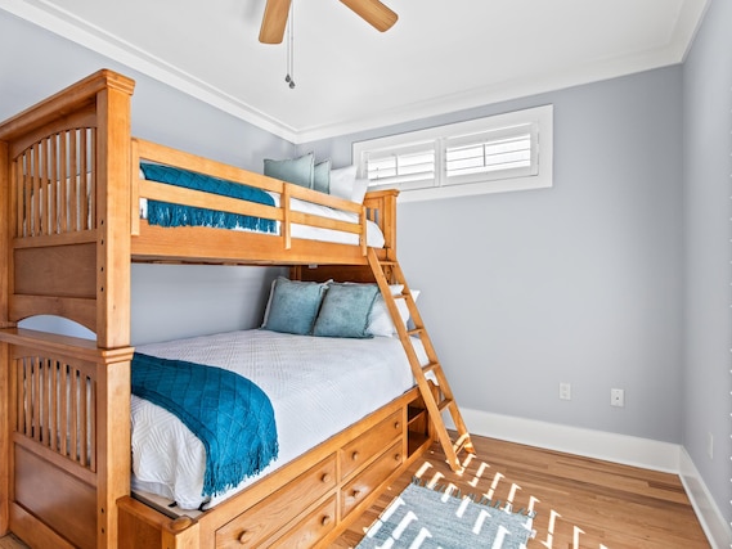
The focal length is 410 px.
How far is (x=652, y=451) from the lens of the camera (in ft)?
7.93

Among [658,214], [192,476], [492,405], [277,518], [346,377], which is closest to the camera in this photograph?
[192,476]

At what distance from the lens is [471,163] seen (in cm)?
307

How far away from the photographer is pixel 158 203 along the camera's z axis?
1.54 meters

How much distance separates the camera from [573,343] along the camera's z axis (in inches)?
105

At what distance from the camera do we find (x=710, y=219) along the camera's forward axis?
1.82 metres

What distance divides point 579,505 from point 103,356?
2254mm

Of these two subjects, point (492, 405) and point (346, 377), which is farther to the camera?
point (492, 405)

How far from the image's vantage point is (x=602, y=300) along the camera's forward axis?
8.49 feet

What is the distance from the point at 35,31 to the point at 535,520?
357cm

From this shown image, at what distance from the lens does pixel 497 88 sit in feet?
9.59

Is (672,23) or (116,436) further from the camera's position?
(672,23)

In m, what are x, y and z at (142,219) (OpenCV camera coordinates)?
(-0.80, -0.20, 1.49)

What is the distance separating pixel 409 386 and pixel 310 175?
5.34 feet

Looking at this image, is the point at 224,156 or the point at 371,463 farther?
the point at 224,156

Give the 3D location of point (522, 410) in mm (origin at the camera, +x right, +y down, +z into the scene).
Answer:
(1117, 968, 2842)

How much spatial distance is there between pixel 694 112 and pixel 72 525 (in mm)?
3397

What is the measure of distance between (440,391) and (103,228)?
2.34 metres

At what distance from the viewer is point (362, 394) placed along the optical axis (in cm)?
207

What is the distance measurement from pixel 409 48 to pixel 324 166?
1.01m

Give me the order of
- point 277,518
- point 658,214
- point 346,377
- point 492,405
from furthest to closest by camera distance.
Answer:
point 492,405 > point 658,214 > point 346,377 > point 277,518

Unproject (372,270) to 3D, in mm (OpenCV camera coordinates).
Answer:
(51, -28, 2969)

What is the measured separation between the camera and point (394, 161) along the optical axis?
3.42 meters
